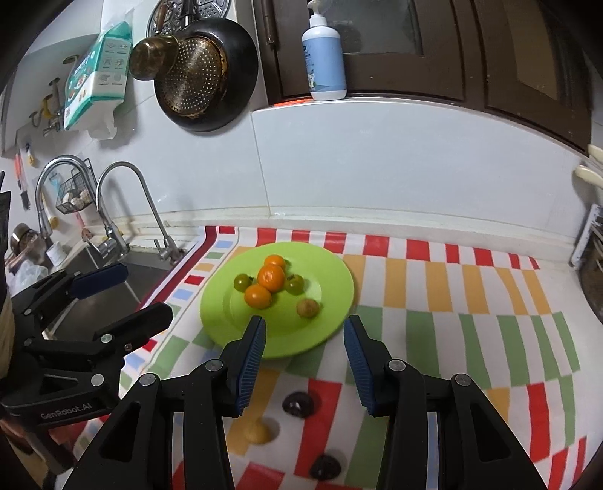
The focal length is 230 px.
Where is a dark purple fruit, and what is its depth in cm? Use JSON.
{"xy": [298, 404], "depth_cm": 18.6}
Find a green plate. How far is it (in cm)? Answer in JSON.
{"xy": [227, 313], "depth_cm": 30.4}
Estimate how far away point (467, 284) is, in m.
0.297
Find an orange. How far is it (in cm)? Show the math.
Position in the image: (258, 296)
Endpoints: (245, 290), (269, 304)
Size in pixels = sqrt((269 - 245)^2 + (304 - 290)^2) = 28 px
Actual size ≈ 3.8 cm
Depth = focal length * actual size / size in pixels = 230 * 3.8 / 28 = 31.2 cm
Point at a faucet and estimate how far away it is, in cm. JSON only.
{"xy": [170, 252], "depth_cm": 45.0}
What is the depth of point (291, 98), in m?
0.349
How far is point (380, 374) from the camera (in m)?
0.073
